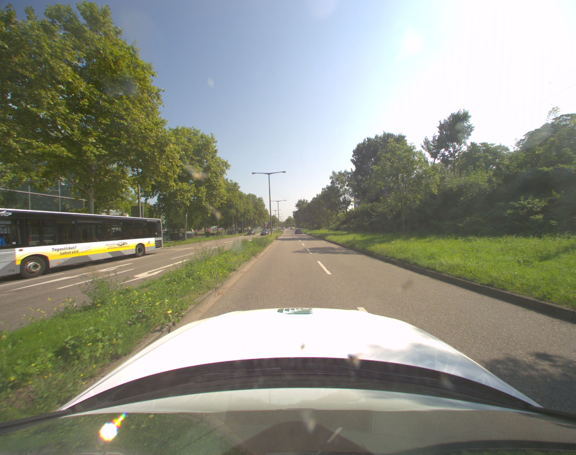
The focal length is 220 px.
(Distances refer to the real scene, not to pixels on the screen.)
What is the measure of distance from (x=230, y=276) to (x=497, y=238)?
12.2 m

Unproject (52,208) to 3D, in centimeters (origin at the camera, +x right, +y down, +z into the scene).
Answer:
(-3091, -220, 2784)

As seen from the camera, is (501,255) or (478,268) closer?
(478,268)

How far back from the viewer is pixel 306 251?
46.7 feet

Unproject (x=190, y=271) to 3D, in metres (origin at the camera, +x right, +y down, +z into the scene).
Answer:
(-2.66, 1.18, 5.64)

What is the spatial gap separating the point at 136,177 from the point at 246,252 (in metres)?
12.0

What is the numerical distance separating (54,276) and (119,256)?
4.07 m

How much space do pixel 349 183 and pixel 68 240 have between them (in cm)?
2741

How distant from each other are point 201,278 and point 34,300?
3.85m

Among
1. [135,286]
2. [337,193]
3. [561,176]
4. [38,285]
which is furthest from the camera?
[337,193]

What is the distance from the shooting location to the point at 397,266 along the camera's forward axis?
831 cm

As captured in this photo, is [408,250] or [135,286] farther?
[408,250]

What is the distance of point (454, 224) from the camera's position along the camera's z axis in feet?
47.3

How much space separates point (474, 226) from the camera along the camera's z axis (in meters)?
12.6

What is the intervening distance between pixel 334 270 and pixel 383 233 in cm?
1705

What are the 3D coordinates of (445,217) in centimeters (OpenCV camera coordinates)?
(1201, -66, 1688)

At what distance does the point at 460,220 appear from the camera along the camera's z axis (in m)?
14.5

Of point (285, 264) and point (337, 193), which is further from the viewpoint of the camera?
point (337, 193)

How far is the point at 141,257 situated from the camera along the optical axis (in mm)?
14420

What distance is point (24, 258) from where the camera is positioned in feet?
26.8

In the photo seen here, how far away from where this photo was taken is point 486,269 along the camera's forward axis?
5.78m

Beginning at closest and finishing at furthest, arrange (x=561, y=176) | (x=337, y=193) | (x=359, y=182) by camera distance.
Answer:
(x=561, y=176), (x=337, y=193), (x=359, y=182)

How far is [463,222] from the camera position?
14.2 meters
